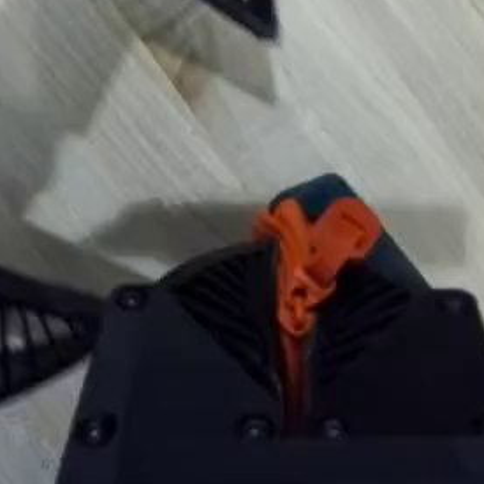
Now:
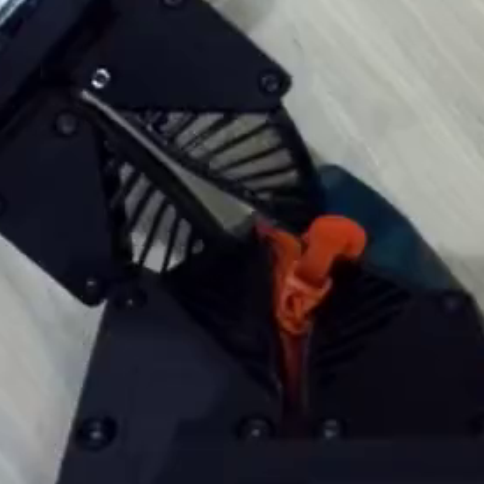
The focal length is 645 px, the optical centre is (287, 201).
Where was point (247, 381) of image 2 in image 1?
on the gripper
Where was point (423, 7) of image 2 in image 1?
[429, 36]
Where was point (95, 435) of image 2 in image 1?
on the gripper
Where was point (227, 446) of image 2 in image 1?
on the gripper
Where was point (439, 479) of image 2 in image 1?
on the gripper
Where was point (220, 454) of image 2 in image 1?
on the gripper
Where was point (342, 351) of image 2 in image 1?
on the gripper
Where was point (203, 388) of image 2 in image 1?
on the gripper
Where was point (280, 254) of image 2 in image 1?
on the gripper
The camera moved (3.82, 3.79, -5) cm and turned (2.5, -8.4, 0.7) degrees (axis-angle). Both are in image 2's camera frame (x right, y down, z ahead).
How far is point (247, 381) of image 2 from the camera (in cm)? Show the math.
Match in image 1: it moves with the camera, so can't triangulate
Depth ≈ 13.6 cm
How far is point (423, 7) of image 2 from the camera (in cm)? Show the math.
Match in image 1: (429, 36)
Lens distortion: small
Corrected for the turn = (429, 36) rotated by (-2.5, 8.4, -0.7) degrees = (528, 57)
Parallax in x = 528 - 423 = 105 px
Pixels from centre = 528 - 287 = 241 px
Depth = (focal length × move right - pixels from centre × move ahead) / parallax = (645 × 3.82 - 241 × (-5)) / 105 = (2463.9 - (-1205)) / 105 = 3668.9 / 105 = 34.9 cm
